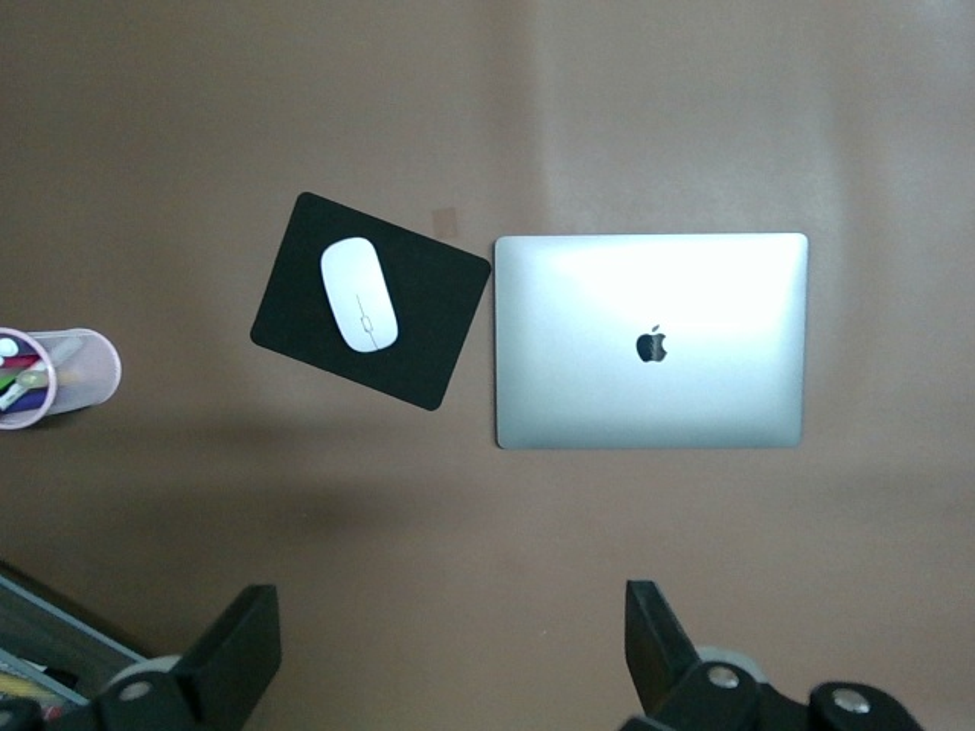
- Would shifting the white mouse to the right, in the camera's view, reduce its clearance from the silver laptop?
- Yes.
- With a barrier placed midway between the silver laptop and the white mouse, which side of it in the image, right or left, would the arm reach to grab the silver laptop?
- Right.
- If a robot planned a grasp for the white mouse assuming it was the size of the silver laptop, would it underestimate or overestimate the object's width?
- Overestimate.
